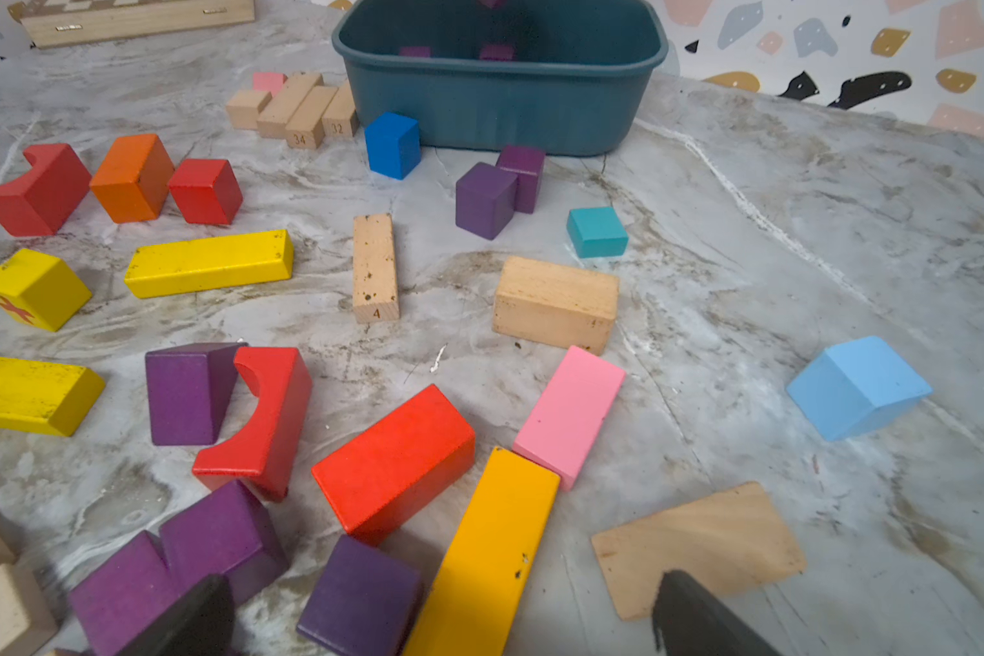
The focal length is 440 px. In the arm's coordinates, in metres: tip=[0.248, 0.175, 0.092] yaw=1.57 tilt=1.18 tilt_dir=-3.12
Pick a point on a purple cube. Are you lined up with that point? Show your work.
Purple cube: pixel (362, 604)
Spot straight below the gripper: (454, 648)
Error right in the image ≈ -0.029 m
Error up in the image ≈ 0.008 m
Image right, in the arm's axes = (cos(yaw), sin(yaw)) = (cos(1.57), sin(1.57)) = (0.001, 1.000)
Image up, in the arm's axes = (-sin(yaw), cos(yaw)) = (-1.000, 0.001)
Move = error right × image right + error up × image up = -0.029 × (0.001, 1.000) + 0.008 × (-1.000, 0.001) = (-0.008, -0.029) m
Target = tip + move = (0.248, 0.175) + (-0.008, -0.029) = (0.240, 0.146) m
Distance to move = √((-0.008)² + (-0.029)²) = 0.030 m
Lined up (within 0.02 m)? 0.030 ≥ 0.02, so no
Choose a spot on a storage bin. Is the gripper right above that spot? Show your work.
Storage bin: pixel (556, 99)
Spot straight below the gripper: (454, 648)
Error right in the image ≈ 0.068 m
Error up in the image ≈ 0.280 m
Image right, in the arm's axes = (cos(yaw), sin(yaw)) = (cos(1.57), sin(1.57)) = (0.001, 1.000)
Image up, in the arm's axes = (-sin(yaw), cos(yaw)) = (-1.000, 0.001)
Move = error right × image right + error up × image up = 0.068 × (0.001, 1.000) + 0.280 × (-1.000, 0.001) = (-0.280, 0.068) m
Target = tip + move = (0.248, 0.175) + (-0.280, 0.068) = (-0.032, 0.243) m
Distance to move = √((-0.280)² + 0.068²) = 0.288 m
Lined up (within 0.02 m)? 0.288 ≥ 0.02, so no
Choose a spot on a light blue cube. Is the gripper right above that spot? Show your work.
Light blue cube: pixel (857, 387)
Spot straight below the gripper: (454, 648)
Error right in the image ≈ 0.167 m
Error up in the image ≈ 0.084 m
Image right, in the arm's axes = (cos(yaw), sin(yaw)) = (cos(1.57), sin(1.57)) = (0.001, 1.000)
Image up, in the arm's axes = (-sin(yaw), cos(yaw)) = (-1.000, 0.001)
Move = error right × image right + error up × image up = 0.167 × (0.001, 1.000) + 0.084 × (-1.000, 0.001) = (-0.084, 0.167) m
Target = tip + move = (0.248, 0.175) + (-0.084, 0.167) = (0.164, 0.342) m
Distance to move = √((-0.084)² + 0.167²) = 0.187 m
Lined up (within 0.02 m)? 0.187 ≥ 0.02, so no
